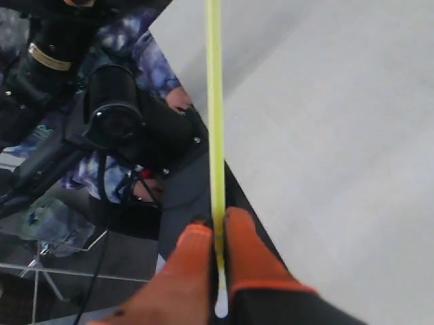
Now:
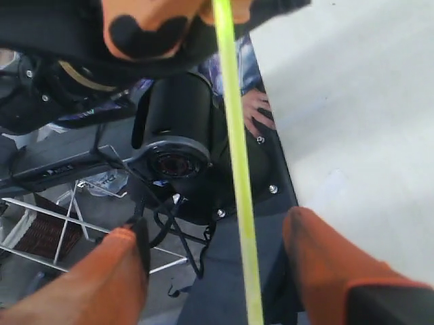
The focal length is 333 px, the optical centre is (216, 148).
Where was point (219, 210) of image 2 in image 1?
[164, 169]
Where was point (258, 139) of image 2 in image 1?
[180, 113]
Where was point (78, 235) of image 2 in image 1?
[51, 302]
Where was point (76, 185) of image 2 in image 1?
[39, 253]
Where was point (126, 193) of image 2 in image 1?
[92, 245]
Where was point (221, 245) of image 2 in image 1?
[171, 195]
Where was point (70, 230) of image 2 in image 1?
[41, 297]
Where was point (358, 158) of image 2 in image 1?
[247, 104]
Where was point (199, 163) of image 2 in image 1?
[135, 122]
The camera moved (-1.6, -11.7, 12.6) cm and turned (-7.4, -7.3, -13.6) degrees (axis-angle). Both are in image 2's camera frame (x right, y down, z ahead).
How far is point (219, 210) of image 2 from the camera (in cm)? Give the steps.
In image 1: (164, 169)
Lens distortion: small
Without the rotation = (164, 169) rotated by (7.4, 7.3, 13.6) degrees = (208, 119)
Disparity in y = 119 - 210 = -91 px
Pixels from centre = 119 - 148 = -29 px
Depth = (focal length * move down - pixels from centre * move ahead) / disparity = (333 * (-11.7) - (-29) * 12.6) / (-91) = (-3896.1 - (-365.4)) / (-91) = -3530.7 / (-91) = 38.8 cm
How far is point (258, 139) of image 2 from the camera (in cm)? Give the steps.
In image 1: (180, 113)
Lens distortion: small
Without the rotation = (180, 113) rotated by (7.4, 7.3, 13.6) degrees = (236, 67)
Disparity in y = 67 - 139 = -72 px
Pixels from centre = 67 - 148 = -81 px
Depth = (focal length * move down - pixels from centre * move ahead) / disparity = (333 * (-11.7) - (-81) * 12.6) / (-72) = (-3896.1 - (-1020.6)) / (-72) = -2875.5 / (-72) = 39.9 cm
